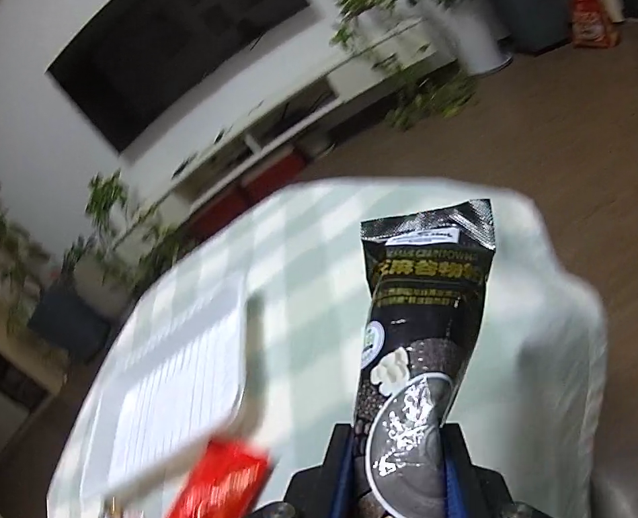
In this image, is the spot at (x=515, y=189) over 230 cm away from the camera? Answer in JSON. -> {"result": false}
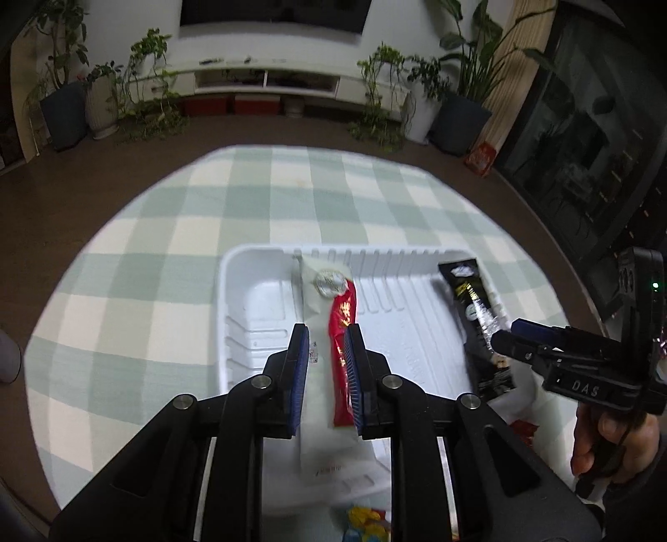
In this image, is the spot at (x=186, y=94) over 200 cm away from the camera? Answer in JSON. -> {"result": false}
